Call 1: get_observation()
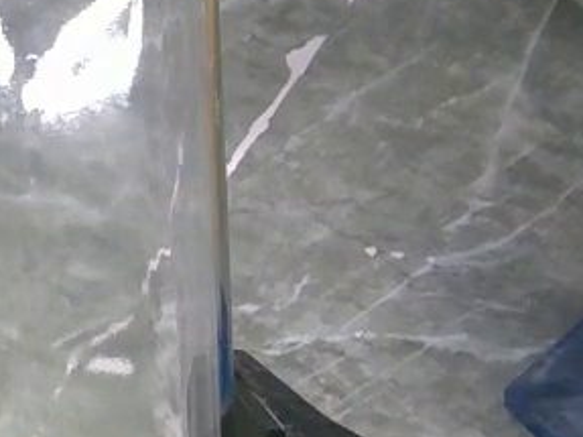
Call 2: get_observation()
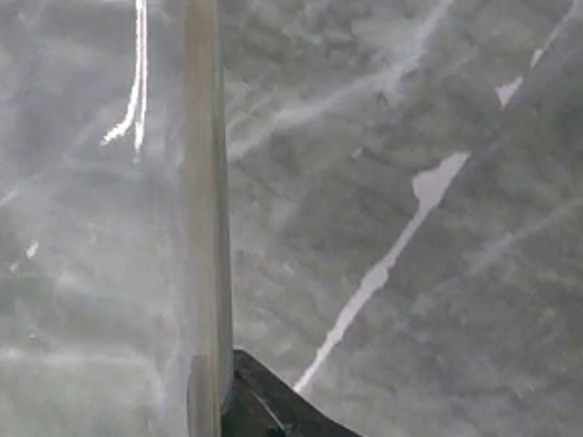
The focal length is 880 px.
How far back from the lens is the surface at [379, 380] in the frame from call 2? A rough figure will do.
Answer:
295 millimetres
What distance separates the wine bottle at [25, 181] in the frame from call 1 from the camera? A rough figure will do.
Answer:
111 millimetres
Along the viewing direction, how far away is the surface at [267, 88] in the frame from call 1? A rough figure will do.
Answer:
405 millimetres
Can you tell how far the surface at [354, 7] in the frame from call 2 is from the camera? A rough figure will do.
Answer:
318 millimetres
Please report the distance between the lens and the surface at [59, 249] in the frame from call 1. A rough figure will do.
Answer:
111 millimetres
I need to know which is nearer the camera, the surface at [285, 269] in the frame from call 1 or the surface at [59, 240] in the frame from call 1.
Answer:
the surface at [59, 240] in the frame from call 1
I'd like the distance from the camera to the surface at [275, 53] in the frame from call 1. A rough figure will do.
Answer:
409 millimetres
